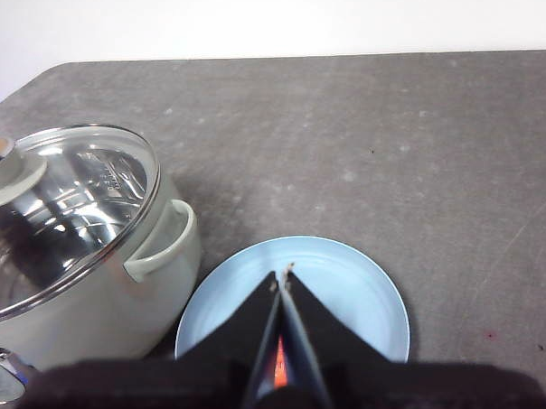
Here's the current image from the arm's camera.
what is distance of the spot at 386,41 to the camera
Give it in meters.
Close to 0.726 m.
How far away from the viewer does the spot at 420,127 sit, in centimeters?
I'd say 55.7 cm.
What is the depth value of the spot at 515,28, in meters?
It's about 0.644 m away.
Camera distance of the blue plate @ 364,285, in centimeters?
The camera is 38.6 cm from the blue plate @ 364,285.
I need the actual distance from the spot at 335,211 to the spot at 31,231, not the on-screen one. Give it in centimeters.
Just about 33.3 cm.
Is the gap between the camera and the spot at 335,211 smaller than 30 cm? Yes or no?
No.
